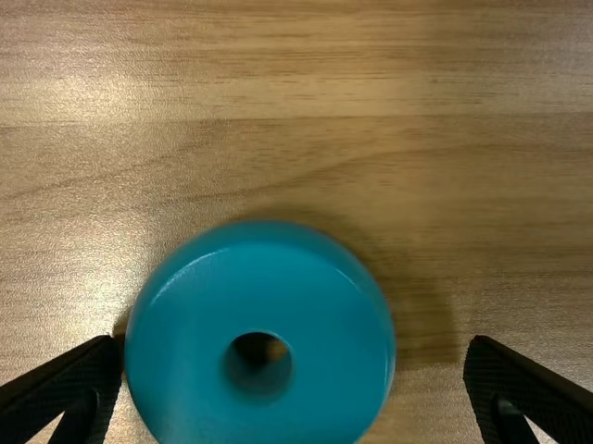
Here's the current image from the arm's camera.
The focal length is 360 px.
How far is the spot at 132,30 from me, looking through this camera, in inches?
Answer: About 3.4 inches.
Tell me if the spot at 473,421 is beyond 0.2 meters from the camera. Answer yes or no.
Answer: No.
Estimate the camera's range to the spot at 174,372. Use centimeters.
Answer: About 7.6 centimeters.
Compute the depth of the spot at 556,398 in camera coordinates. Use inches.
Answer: About 2.4 inches.
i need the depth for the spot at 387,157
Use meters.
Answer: About 0.091 meters.
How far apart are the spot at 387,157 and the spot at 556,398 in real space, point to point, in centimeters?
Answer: About 6.0 centimeters.
